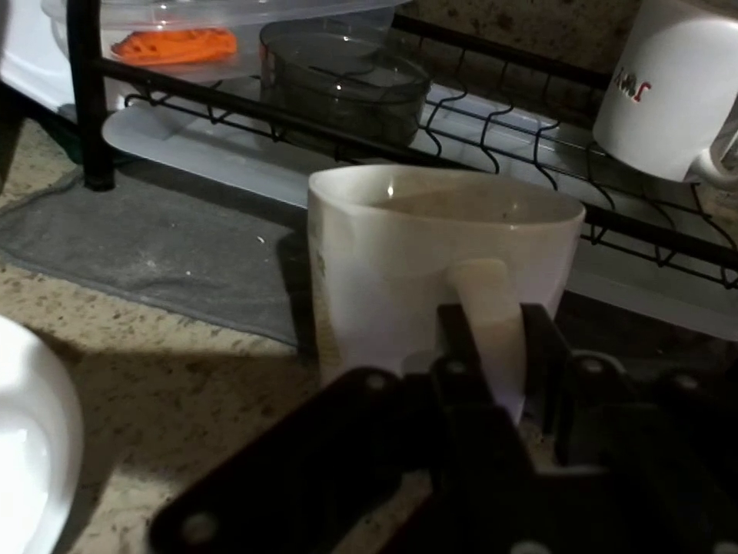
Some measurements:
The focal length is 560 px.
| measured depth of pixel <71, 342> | 263 mm |
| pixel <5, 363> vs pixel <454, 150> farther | Pixel <454, 150> |
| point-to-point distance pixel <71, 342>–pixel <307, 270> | 121 mm |
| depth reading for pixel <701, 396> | 112 mm |
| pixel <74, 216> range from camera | 312 mm |
